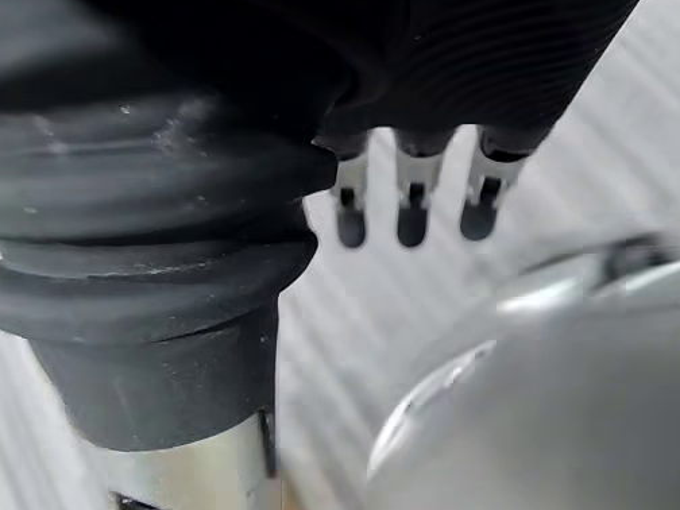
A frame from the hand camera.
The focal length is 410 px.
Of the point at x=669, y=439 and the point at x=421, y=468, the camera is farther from the point at x=421, y=468.
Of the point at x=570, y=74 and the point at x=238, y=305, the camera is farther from the point at x=570, y=74.
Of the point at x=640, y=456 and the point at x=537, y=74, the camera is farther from the point at x=640, y=456.
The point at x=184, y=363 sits 6.7 cm from the camera.
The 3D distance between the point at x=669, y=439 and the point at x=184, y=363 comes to 19.9 cm.
